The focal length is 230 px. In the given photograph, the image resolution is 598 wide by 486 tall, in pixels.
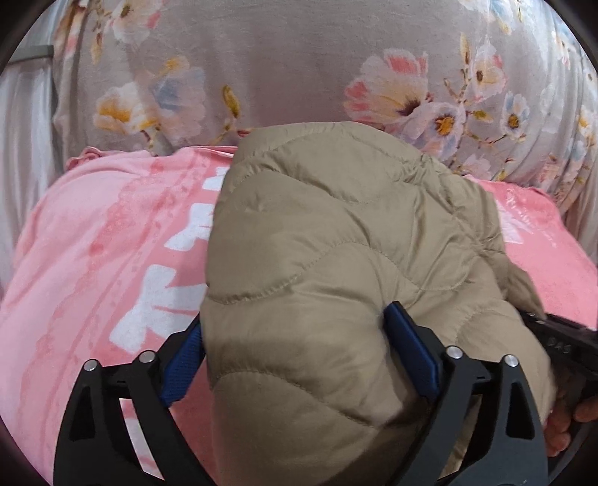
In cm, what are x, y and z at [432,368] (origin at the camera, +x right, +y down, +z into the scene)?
(4.6, 4.4, 6.1)

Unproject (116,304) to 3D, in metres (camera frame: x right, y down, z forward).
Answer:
(-0.207, 0.070, 0.192)

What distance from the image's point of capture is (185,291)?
0.224 meters

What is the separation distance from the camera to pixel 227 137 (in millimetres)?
441

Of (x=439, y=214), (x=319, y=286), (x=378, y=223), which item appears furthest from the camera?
(x=439, y=214)

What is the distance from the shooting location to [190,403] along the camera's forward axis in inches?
5.13

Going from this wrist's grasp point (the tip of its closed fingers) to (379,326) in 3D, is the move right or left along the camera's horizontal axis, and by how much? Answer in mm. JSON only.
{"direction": "right", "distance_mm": 37}

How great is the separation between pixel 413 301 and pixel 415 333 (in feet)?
0.131

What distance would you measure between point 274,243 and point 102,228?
0.324 m

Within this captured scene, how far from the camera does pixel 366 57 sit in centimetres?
30.1

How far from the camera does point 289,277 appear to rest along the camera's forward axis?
91 millimetres

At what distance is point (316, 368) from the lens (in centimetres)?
6.9

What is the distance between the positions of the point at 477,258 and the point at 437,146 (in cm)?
46.3

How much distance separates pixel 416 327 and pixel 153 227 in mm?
352

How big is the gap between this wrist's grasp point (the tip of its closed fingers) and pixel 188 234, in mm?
237

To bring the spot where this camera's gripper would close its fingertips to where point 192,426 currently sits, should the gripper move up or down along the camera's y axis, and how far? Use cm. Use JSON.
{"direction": "down", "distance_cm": 10.2}

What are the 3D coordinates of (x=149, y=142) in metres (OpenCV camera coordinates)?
(-0.341, -0.228, 0.408)

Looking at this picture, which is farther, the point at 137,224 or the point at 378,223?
the point at 137,224

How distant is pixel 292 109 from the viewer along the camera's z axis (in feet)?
1.295

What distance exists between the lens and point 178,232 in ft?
0.991

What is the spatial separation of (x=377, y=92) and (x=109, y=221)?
515 mm

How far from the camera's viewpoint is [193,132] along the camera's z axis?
0.422 meters

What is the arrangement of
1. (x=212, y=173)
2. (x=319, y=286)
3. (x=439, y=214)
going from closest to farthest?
1. (x=319, y=286)
2. (x=439, y=214)
3. (x=212, y=173)

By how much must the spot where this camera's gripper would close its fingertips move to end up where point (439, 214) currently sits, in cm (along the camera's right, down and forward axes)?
(10.7, -5.6, 1.9)

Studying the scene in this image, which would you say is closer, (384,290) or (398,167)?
(384,290)

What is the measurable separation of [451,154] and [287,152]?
59.6 centimetres

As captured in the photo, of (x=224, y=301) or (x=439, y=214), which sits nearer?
(x=224, y=301)
